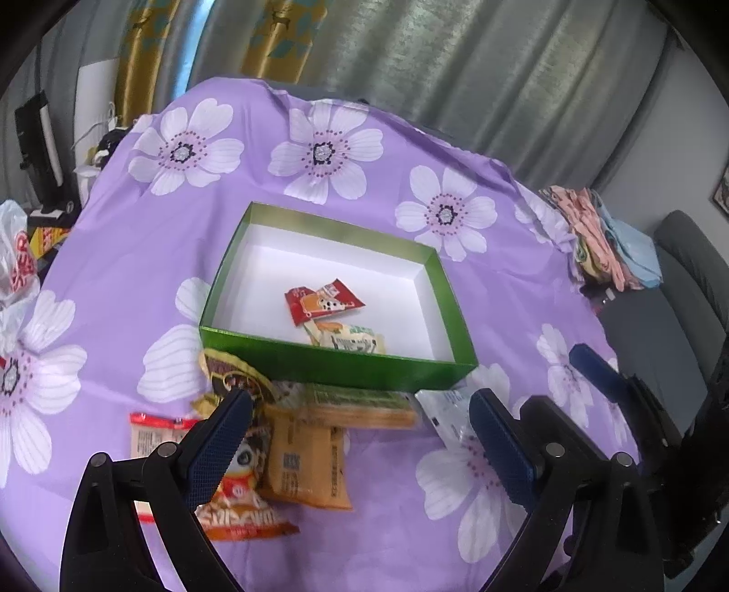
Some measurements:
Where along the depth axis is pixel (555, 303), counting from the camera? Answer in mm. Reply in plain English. Looking through the camera, pixel (555, 303) is about 631 mm away.
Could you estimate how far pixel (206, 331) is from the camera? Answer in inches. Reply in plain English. Along the camera's viewing axis, pixel (206, 331) is 8 in out.
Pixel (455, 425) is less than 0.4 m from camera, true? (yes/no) yes
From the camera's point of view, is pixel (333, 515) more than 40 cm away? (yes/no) no
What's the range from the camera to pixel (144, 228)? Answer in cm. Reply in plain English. Looking through the camera, pixel (144, 228) is about 30 cm away.
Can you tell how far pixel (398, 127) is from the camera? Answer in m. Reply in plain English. Pixel (398, 127) sits 0.47 m from the camera.
